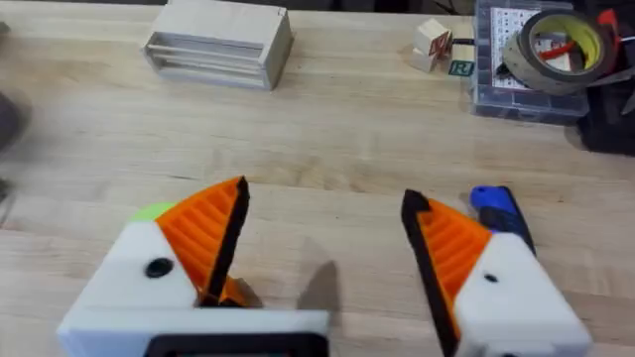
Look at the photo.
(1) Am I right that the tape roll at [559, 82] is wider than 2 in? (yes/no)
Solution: yes
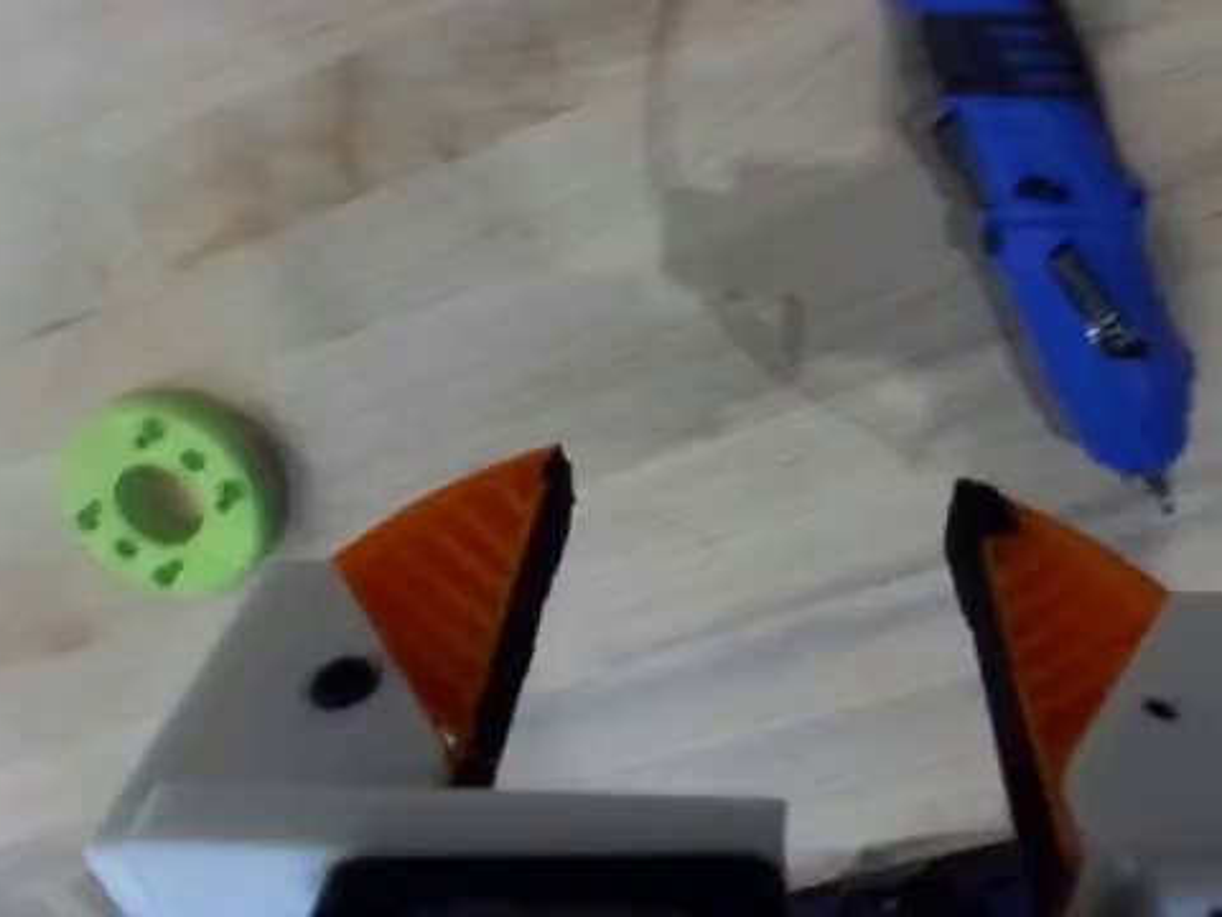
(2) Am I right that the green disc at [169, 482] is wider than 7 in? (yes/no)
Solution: no
